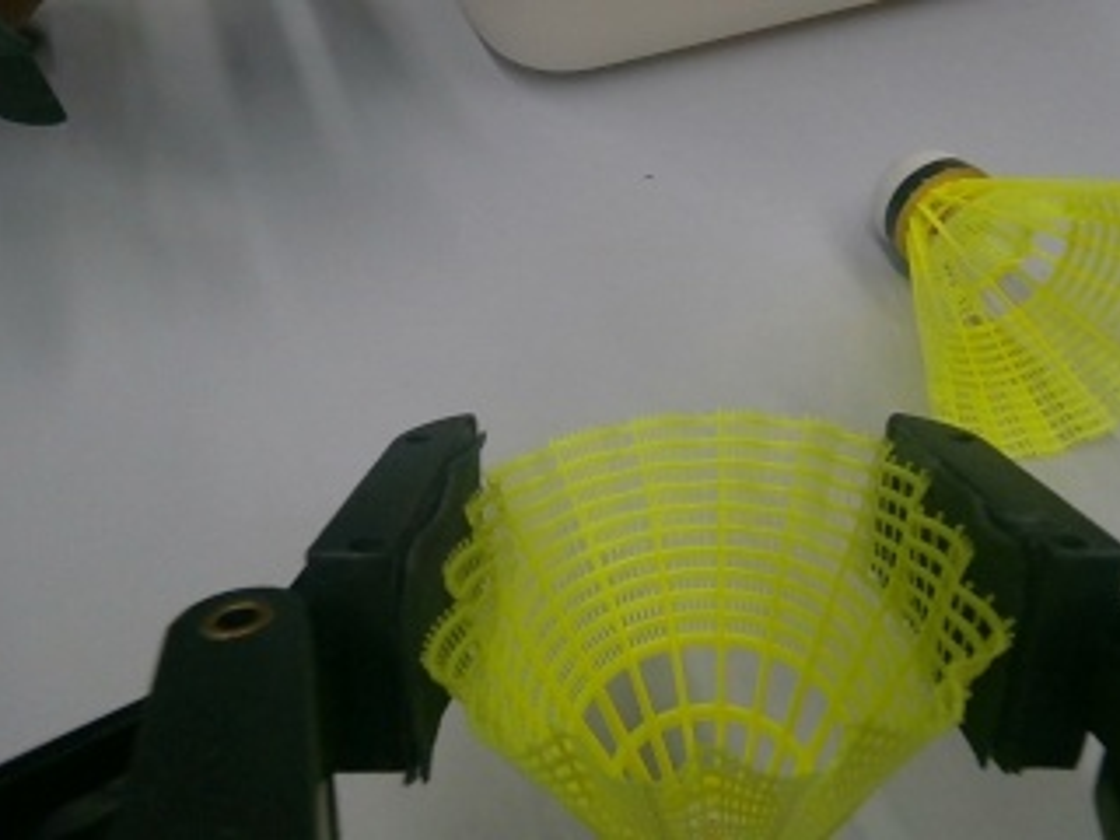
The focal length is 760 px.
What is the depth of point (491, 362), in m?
0.187
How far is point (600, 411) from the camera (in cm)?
17.9
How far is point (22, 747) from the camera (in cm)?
13.8
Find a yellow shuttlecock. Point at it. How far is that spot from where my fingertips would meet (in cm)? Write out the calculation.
Where the fingertips would meet: pixel (678, 464), depth: about 11.2 cm
Yellow shuttlecock: pixel (1037, 344), depth: about 18.0 cm
Ahead = object depth - fingertip depth = 18.0 - 11.2 = 6.8 cm
Right of the fingertips: about 9.1 cm
Down from the fingertips: about -2.4 cm
Straight-line distance = sqrt(ahead^2 + right^2 + down^2) = sqrt(6.8^2 + 9.1^2 + (-2.4)^2) = 11.6 cm
